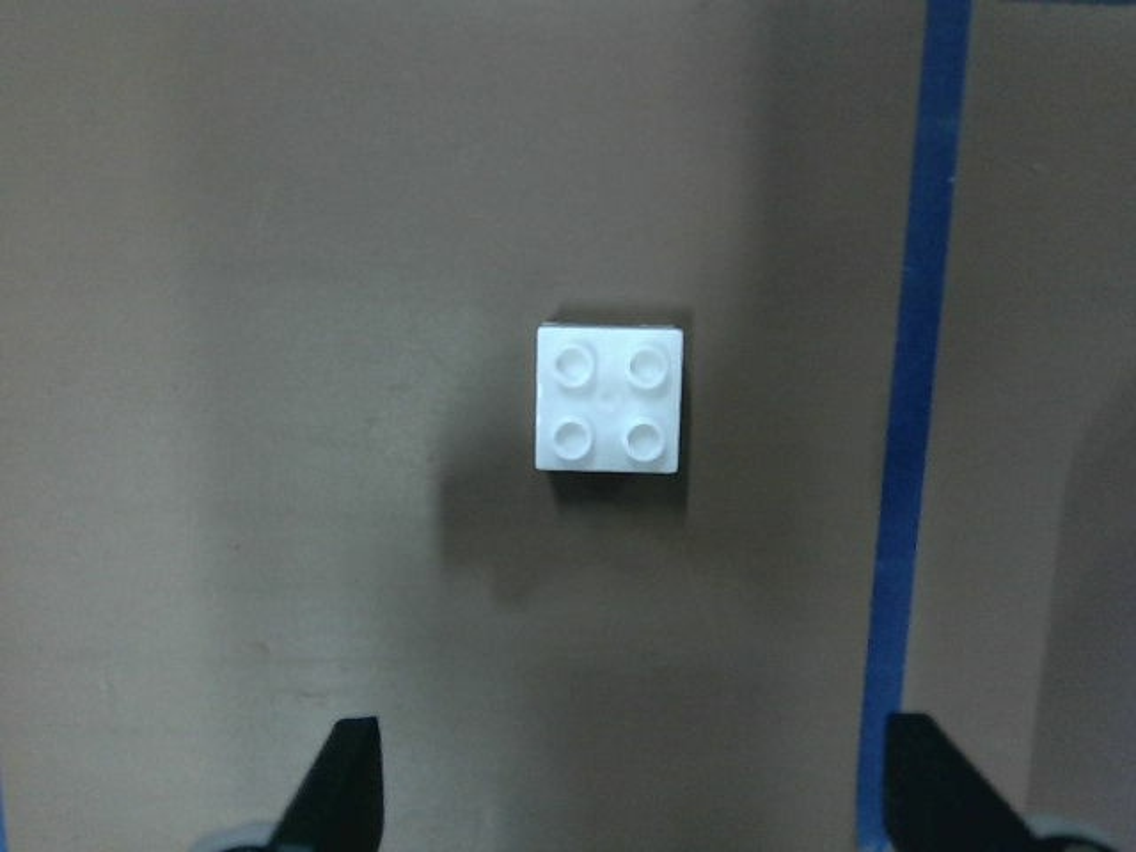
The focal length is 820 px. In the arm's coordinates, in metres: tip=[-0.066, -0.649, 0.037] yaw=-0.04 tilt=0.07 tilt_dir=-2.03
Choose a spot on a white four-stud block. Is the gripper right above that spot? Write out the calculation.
White four-stud block: pixel (609, 380)
Where the gripper would land: (628, 640)
Gap right in the image ≈ -0.005 m
Gap up in the image ≈ 0.065 m
Image right, in the arm's axes = (cos(yaw), sin(yaw)) = (cos(-0.04), sin(-0.04)) = (0.999, -0.040)
Image up, in the arm's axes = (-sin(yaw), cos(yaw)) = (0.040, 0.999)
Move = gap right × image right + gap up × image up = -0.005 × (0.999, -0.040) + 0.065 × (0.040, 0.999) = (-0.002, 0.065) m
Goal = tip + move = (-0.066, -0.649) + (-0.002, 0.065) = (-0.068, -0.584) m
Distance to move = √((-0.002)² + 0.065²) = 0.065 m
Lined up (within 0.02 m)? 0.065 ≥ 0.02, so no
